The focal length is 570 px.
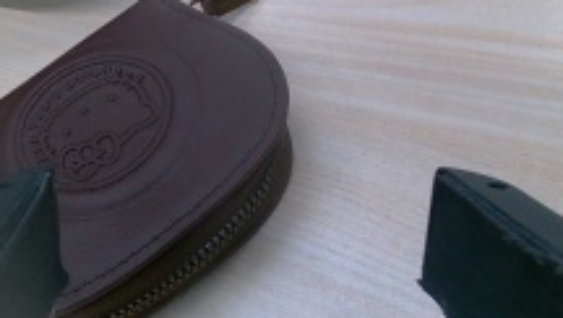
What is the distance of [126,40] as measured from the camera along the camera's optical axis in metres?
0.174

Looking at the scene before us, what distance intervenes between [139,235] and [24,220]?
58 millimetres

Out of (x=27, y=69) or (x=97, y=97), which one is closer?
(x=97, y=97)

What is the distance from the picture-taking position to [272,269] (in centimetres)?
15.5

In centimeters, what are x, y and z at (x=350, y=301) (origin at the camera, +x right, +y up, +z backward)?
(1.7, -3.6, -14.8)

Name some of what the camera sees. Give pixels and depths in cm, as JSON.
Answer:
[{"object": "pouch", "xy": [123, 139], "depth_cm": 15.2}]

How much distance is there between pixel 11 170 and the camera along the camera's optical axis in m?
0.150

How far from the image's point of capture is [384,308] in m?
0.146

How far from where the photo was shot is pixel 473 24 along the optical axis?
0.191 meters

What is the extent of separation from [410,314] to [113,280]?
73mm

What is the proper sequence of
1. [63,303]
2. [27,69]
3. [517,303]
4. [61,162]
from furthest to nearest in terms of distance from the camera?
[27,69] > [61,162] > [63,303] > [517,303]

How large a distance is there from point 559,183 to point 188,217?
0.096 meters

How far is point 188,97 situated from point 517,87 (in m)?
0.095

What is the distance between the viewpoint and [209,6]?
0.662ft

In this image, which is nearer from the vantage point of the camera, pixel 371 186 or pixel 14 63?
pixel 371 186

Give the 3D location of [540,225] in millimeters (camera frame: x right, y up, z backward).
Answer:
(34, -9, -83)

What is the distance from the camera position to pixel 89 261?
131 mm

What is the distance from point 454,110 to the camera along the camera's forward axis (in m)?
0.175
